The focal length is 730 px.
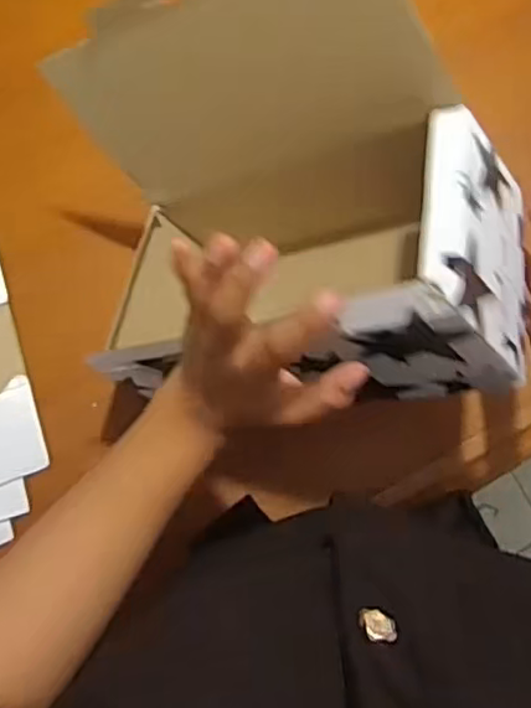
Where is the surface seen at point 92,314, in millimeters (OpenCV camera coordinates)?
(-150, -43, 667)

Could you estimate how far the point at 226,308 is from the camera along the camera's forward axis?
13.99 inches

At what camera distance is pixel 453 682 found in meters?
0.278

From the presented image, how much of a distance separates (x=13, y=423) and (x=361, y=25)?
17.02 inches

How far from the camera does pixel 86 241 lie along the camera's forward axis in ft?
2.221

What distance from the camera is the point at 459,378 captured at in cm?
44.8

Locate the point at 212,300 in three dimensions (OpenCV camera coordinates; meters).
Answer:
(-0.024, -0.029, 0.357)

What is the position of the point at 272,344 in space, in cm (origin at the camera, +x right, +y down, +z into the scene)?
(0.4, -0.9, 35.5)

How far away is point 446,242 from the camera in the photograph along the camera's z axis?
40.1cm

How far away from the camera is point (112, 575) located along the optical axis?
0.415m

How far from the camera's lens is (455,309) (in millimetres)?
383

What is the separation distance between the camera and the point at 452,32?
0.732 meters

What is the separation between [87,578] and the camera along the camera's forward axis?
410mm
